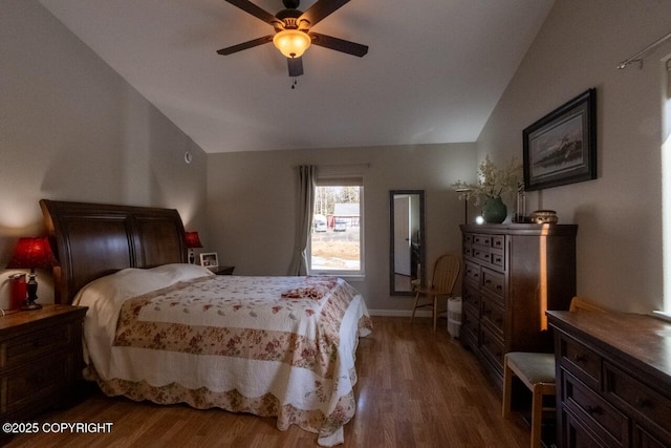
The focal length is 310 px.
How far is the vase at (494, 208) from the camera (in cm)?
286.3
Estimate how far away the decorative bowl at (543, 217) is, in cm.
218.4
